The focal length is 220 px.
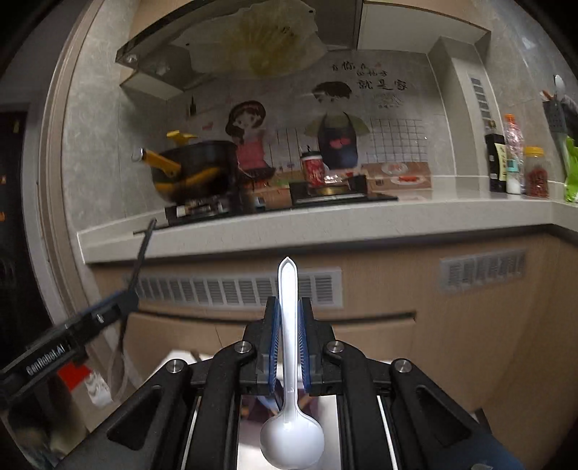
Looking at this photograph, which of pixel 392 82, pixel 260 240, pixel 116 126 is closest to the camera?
pixel 260 240

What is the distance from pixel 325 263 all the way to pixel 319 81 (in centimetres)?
83.7

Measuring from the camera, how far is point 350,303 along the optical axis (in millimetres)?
395

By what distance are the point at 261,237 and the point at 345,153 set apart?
0.66 meters

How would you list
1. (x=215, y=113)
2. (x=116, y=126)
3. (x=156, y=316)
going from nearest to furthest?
(x=156, y=316) < (x=116, y=126) < (x=215, y=113)

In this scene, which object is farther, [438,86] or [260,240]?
[438,86]

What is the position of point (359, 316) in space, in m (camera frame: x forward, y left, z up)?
(0.398, -0.139, -0.139)

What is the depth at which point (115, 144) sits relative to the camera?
63.9 centimetres

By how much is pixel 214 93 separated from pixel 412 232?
3.490ft

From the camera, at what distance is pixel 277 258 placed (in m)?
0.40

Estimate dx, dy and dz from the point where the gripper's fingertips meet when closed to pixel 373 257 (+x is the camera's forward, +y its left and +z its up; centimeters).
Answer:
(23.6, -14.9, 1.4)

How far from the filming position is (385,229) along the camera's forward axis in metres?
0.33

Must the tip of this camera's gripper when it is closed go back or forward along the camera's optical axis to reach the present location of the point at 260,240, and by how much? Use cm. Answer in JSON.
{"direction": "forward", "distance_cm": 24.2}

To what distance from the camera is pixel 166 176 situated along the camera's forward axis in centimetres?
56.7

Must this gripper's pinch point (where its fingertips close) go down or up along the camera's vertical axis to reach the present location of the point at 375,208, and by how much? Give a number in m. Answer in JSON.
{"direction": "up", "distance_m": 0.092}

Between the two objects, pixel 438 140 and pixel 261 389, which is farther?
pixel 438 140

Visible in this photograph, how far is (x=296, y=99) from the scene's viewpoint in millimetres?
814

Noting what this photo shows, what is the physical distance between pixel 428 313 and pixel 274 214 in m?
0.36

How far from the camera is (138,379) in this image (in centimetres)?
64.6

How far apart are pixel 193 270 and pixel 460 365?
2.303ft

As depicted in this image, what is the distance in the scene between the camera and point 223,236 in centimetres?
38.4

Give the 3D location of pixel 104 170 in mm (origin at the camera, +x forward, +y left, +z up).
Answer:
(604, 706, 287)

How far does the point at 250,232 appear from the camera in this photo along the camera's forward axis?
1.218 ft

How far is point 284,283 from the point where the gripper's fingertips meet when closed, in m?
0.01

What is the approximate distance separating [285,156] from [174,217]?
1.693 feet

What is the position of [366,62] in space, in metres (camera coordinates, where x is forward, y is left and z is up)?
(0.695, -0.351, 0.813)
